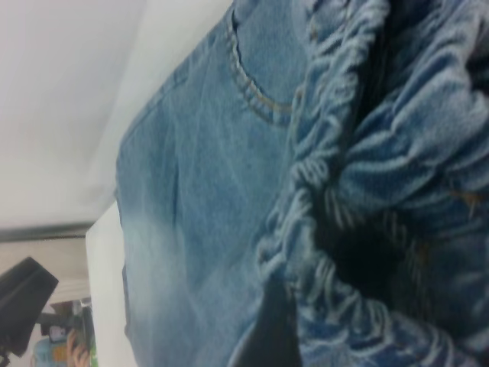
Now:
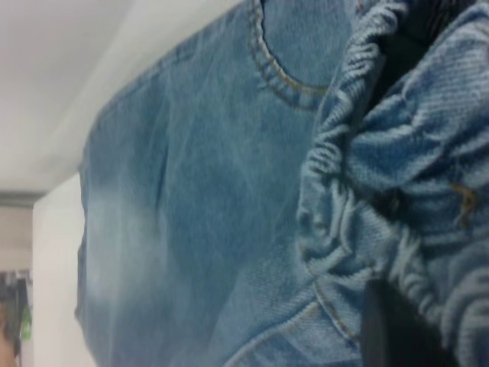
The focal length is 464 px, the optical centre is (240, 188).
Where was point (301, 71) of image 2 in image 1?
[273, 90]
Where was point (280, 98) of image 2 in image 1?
[259, 116]
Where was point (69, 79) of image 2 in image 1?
[95, 116]
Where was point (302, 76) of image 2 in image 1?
[274, 94]
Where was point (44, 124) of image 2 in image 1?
[81, 159]
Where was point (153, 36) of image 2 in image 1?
[160, 67]
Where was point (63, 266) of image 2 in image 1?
[114, 290]
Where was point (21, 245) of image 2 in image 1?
[78, 274]
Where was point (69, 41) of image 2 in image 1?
[87, 83]
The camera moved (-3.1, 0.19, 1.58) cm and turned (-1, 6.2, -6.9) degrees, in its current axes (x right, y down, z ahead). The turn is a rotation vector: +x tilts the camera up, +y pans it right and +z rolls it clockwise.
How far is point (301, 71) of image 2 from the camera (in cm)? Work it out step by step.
Match in image 1: (273, 90)
Lens distortion: small
Corrected for the turn = (273, 90) rotated by (1, -6.2, 6.9) degrees = (235, 84)
Parallax in x = 235 - 301 = -66 px
Pixels from centre = 235 - 240 = -5 px
Depth = (focal length * move right - pixels from centre * move ahead) / parallax = (464 * (-3.1) - (-5) * 1.58) / (-66) = (-1438.4 - (-7.9)) / (-66) = -1430.5 / (-66) = 21.7 cm
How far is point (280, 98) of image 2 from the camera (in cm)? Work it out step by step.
Match in image 1: (259, 116)
Lens distortion: small
Corrected for the turn = (259, 116) rotated by (1, -6.2, 6.9) degrees = (218, 107)
Parallax in x = 218 - 280 = -62 px
Pixels from centre = 218 - 240 = -22 px
Depth = (focal length * move right - pixels from centre * move ahead) / parallax = (464 * (-3.1) - (-22) * 1.58) / (-62) = (-1438.4 - (-34.76)) / (-62) = -1403.64 / (-62) = 22.6 cm
